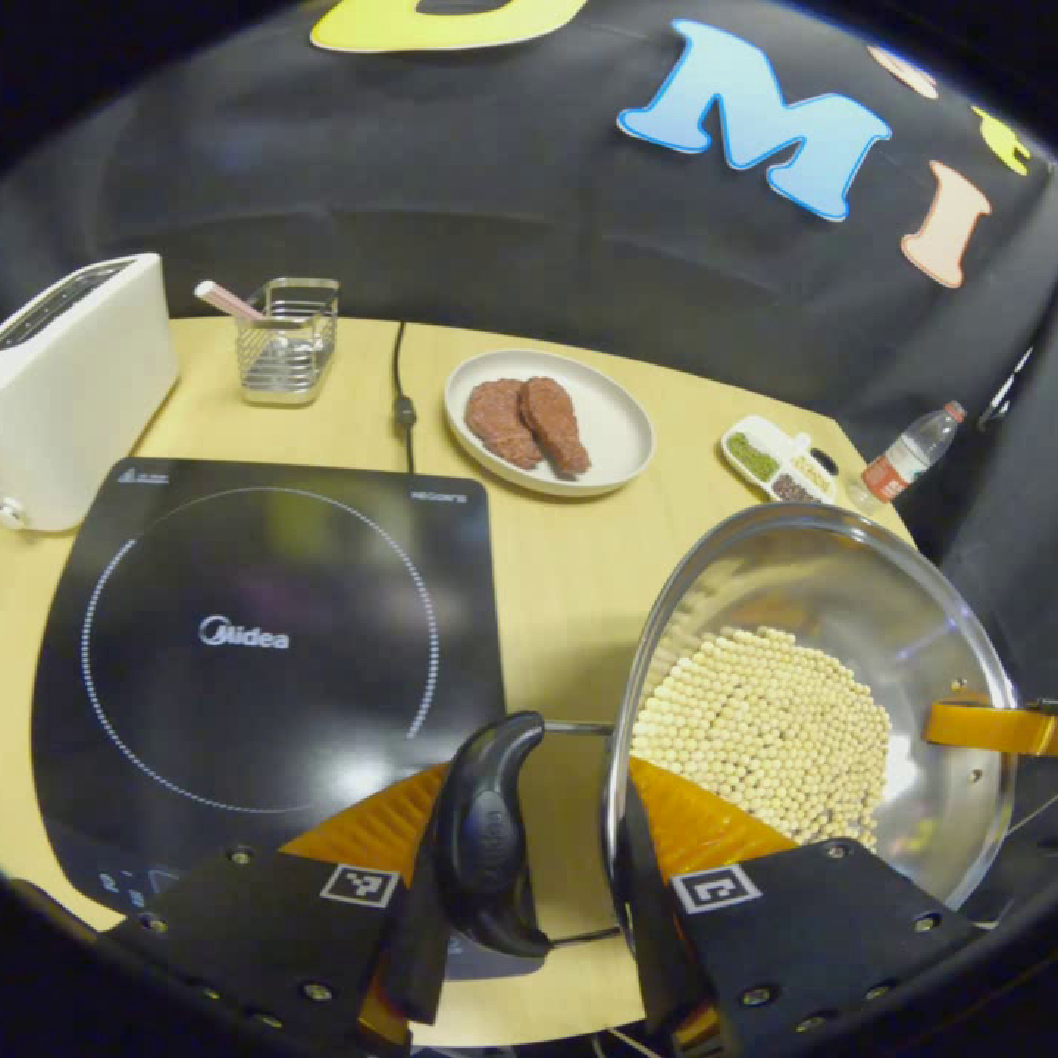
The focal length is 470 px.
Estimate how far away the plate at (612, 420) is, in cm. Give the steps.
Actual span ~ 21.9 cm
Edges: (445, 397), (653, 449)
Span in the image = sqrt((653 - 445)**2 + (449 - 397)**2) = 214 px
Depth = focal length * actual span / span in the image = 470 * 21.9 / 214 = 48.1 cm
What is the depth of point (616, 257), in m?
0.495
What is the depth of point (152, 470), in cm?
24.8
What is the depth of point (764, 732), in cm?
18.7
